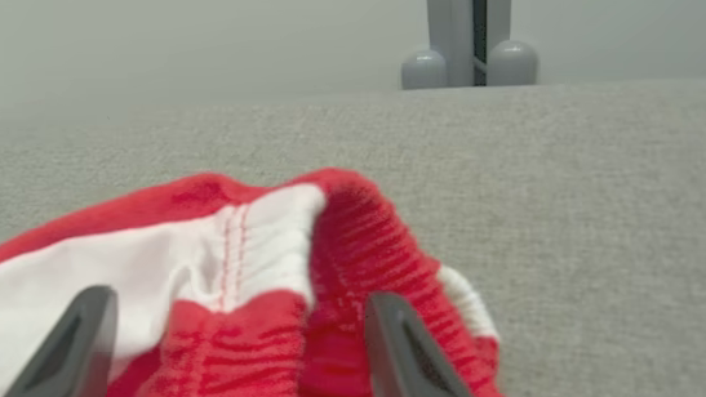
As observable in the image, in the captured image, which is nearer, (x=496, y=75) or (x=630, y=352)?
(x=630, y=352)

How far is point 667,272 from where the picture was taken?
0.178 metres

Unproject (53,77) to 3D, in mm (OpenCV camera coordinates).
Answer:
(-322, -133, 658)

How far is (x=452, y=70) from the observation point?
1.888 feet

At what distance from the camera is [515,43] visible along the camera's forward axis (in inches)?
21.62

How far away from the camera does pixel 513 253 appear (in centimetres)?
19.0

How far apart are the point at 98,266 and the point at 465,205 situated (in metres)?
0.131

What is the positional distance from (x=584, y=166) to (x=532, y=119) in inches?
1.73

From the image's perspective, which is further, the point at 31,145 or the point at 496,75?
the point at 496,75

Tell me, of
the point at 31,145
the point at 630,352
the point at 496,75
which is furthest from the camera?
the point at 496,75

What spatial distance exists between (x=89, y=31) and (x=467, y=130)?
1.603 feet

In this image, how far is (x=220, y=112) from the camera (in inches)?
12.23

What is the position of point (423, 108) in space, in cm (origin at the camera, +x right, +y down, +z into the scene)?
(2.9, -3.8, 28.6)

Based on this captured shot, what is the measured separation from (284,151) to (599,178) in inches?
4.54

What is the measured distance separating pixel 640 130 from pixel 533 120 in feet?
0.120

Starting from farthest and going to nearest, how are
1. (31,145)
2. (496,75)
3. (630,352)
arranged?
(496,75) > (31,145) > (630,352)

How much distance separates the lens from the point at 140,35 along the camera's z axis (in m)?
0.605

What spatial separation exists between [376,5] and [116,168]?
0.338m

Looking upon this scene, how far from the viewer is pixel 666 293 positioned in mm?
171

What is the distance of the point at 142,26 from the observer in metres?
0.601

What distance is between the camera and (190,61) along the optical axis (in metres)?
0.612

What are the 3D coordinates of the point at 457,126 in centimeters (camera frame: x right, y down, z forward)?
(4.0, -2.8, 26.4)
